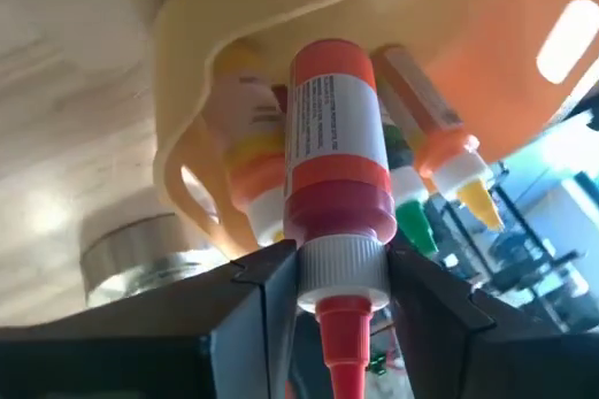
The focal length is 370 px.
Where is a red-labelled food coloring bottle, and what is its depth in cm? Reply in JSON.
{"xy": [338, 214], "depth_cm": 10.1}
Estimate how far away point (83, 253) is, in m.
0.28
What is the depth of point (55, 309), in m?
0.35
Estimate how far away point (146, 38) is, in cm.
15.8
